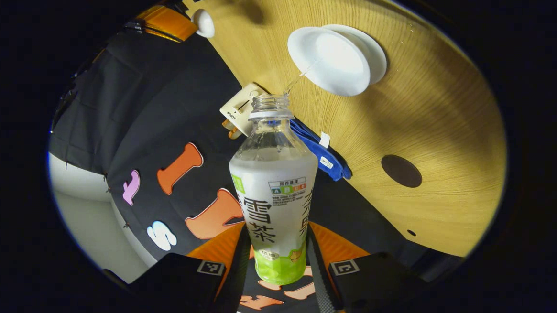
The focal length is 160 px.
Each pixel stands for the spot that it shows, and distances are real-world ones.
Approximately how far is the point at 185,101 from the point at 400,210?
0.94 meters

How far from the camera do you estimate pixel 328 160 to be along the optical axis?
461 mm

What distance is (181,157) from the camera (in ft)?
1.96

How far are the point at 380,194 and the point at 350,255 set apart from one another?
412 mm

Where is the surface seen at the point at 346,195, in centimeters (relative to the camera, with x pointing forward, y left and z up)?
(52.3, -26.1, -16.6)

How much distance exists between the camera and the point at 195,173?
1.985 ft

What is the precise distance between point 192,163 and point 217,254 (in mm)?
640

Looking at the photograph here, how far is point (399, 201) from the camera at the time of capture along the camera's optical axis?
298mm

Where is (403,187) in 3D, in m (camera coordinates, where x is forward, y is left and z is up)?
(0.244, -0.273, -0.073)

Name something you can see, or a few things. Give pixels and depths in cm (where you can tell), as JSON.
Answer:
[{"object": "water bottle", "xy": [273, 190]}, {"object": "coaster", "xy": [401, 170], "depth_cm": 21.8}]

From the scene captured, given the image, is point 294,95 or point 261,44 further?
point 294,95

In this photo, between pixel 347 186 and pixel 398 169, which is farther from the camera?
pixel 347 186

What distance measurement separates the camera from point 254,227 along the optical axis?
0.289 ft

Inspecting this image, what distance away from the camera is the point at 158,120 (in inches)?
20.76

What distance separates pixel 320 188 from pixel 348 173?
5.90 inches

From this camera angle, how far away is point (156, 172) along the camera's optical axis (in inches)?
23.04

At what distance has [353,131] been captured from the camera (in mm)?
270

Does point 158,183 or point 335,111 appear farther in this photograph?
point 158,183
